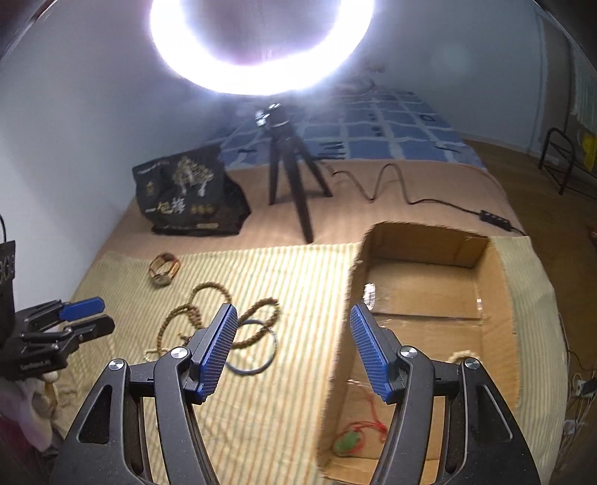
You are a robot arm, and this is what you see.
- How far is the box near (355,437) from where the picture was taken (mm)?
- Roughly 152 millimetres.
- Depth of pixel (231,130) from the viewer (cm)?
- Roughly 86.9 centimetres.
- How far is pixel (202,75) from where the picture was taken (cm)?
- Roughly 20.0 centimetres.
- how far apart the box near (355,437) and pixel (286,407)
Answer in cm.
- Roughly 7.6 centimetres.
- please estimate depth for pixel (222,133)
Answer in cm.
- Roughly 88.3 centimetres.
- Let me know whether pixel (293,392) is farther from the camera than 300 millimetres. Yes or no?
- No.
